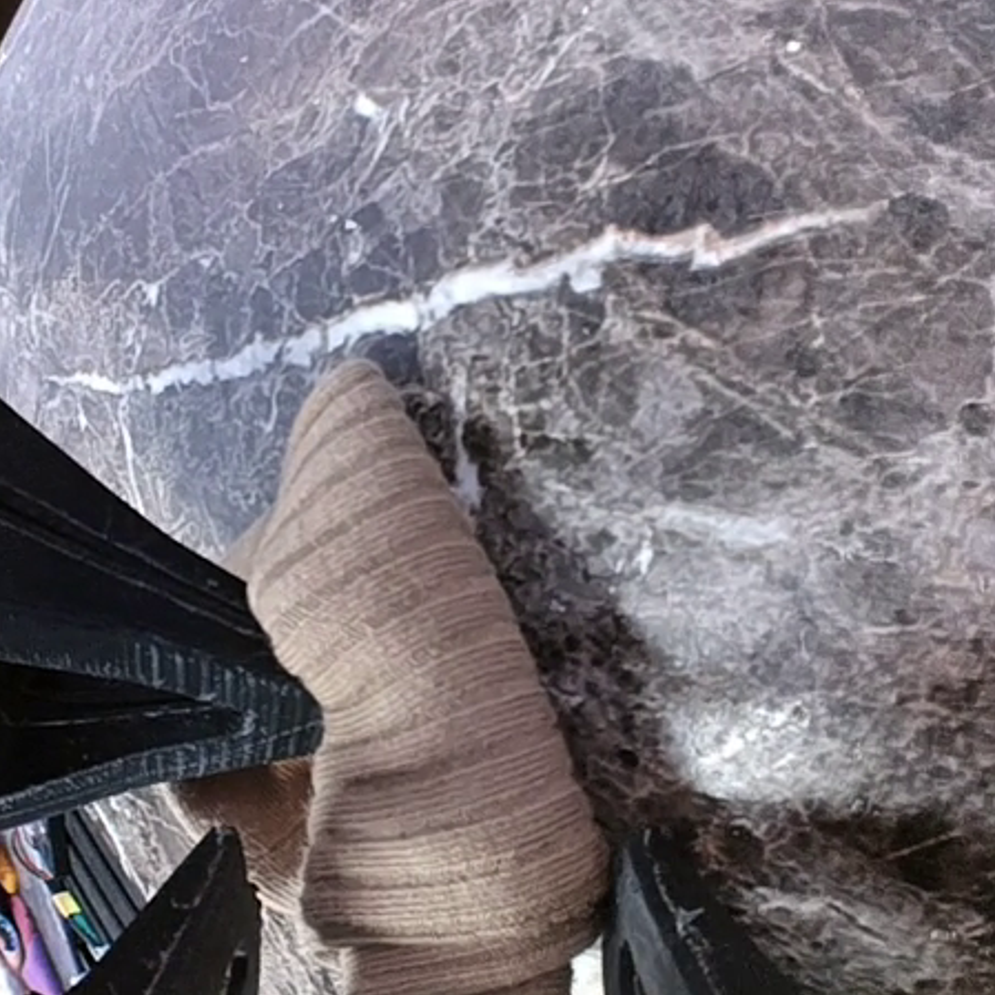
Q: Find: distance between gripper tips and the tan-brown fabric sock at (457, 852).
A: 1.9 cm
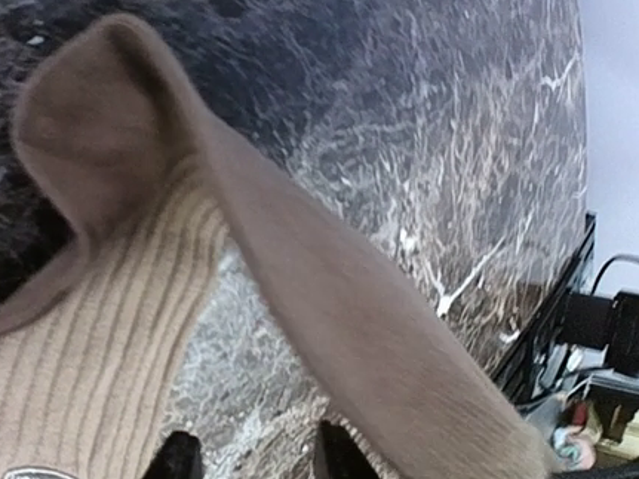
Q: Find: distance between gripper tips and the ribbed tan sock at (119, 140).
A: 8.8 cm
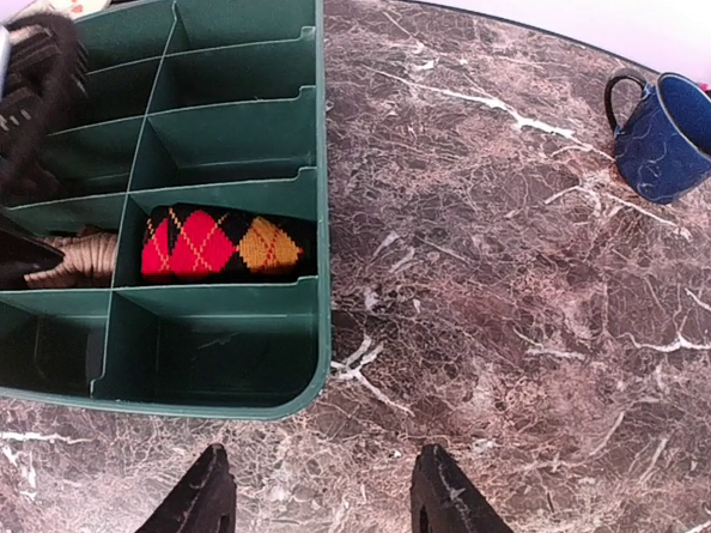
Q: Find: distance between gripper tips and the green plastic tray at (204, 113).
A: 23.1 cm
